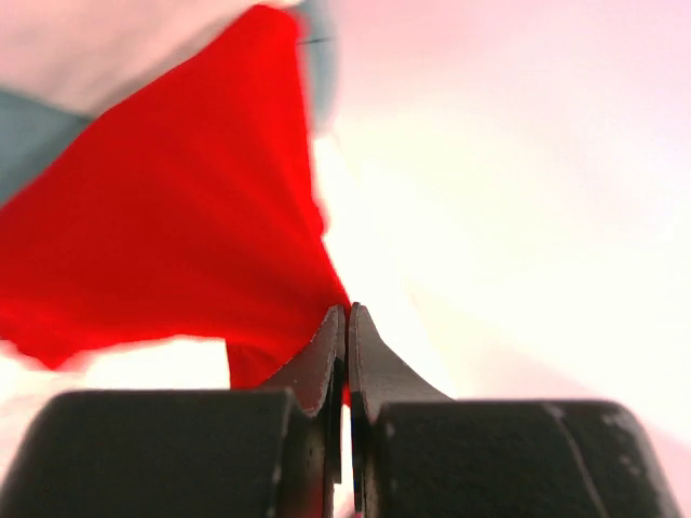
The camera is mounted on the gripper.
Prompt: Between the point at (336,228) and the point at (351,58), which is at greater depth?
Response: point at (336,228)

Prompt: Would you say the point at (475,210) lies more than 100 centimeters from where the camera is?
Response: No.

Prompt: So how far away from us is the point at (381,192) in this picture? Use cm. Just the number.
Response: 54.1

Prompt: What is the distance between the camera and the point at (351,336)? Use cm. Just the number.
Response: 11.0

Prompt: What's the camera depth reading for the point at (326,345)? Use cm. Just the number.
Response: 10.1

Prompt: the depth at the point at (539,226)? Use cm. Just the number.
Response: 44.1

